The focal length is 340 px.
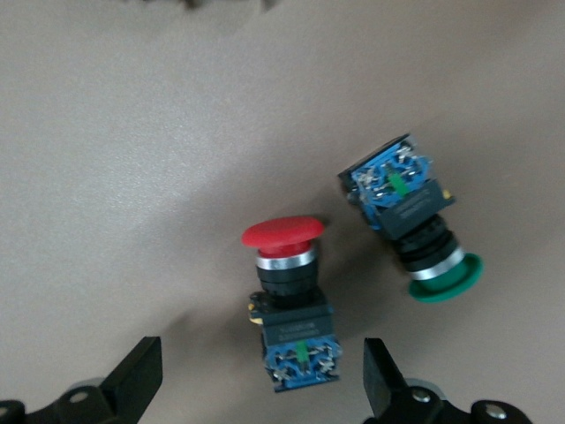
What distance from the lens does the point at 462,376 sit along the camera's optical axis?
7.72 inches

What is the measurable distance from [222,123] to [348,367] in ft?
0.48

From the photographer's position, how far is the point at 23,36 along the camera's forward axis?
15.4 centimetres

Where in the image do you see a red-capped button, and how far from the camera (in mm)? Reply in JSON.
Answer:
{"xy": [290, 304], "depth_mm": 159}

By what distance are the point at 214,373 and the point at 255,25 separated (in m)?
0.18

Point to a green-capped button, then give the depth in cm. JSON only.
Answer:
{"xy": [414, 225], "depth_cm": 15.3}

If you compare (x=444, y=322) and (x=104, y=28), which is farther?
(x=444, y=322)

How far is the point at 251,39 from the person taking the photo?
16.7 centimetres

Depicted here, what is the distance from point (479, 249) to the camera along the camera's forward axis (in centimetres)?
19.0

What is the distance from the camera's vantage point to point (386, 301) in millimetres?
187

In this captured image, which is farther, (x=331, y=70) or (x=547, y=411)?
(x=547, y=411)

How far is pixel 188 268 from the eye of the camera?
0.569 feet

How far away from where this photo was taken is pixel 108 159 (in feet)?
0.54

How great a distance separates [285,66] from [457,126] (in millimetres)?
97

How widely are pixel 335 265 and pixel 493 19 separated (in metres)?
0.15

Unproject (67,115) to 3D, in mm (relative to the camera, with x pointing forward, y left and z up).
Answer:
(160, 102, 47)

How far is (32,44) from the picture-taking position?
0.15 metres

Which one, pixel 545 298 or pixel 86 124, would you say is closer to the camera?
pixel 86 124

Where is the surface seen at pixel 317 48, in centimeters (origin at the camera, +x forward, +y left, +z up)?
(17.1, -1.6, 8.4)
